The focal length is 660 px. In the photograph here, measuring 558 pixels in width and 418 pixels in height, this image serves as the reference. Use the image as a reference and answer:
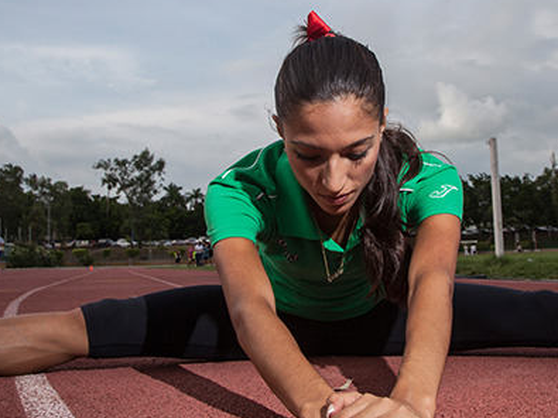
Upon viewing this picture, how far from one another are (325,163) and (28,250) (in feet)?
134

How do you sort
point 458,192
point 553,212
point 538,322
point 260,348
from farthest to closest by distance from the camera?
1. point 553,212
2. point 538,322
3. point 458,192
4. point 260,348

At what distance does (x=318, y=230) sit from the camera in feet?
7.81

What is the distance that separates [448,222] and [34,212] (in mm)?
84206

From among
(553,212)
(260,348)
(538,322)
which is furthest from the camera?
(553,212)

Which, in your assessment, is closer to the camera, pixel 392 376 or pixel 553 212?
pixel 392 376

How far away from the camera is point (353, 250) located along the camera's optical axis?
245 centimetres

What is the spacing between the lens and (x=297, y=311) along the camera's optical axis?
9.46 feet

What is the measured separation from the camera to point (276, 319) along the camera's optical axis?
76.7 inches

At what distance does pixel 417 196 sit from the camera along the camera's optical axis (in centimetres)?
227

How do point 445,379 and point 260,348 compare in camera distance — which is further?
point 445,379

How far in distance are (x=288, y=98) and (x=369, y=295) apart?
1.10 metres

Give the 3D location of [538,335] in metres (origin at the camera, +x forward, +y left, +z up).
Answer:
(2.82, -1.13, -0.55)

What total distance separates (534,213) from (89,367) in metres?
78.2

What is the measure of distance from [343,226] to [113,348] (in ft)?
3.84

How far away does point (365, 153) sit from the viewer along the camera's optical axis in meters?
1.97

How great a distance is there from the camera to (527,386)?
2.51 m

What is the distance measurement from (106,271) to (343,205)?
2797cm

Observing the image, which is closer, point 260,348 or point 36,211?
point 260,348

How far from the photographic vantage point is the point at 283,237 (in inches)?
99.0

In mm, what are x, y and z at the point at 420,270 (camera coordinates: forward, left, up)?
(2083, -453, -196)

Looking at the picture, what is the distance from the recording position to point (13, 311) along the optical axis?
7.24m

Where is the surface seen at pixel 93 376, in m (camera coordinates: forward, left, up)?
(3.06, 0.81, -0.74)
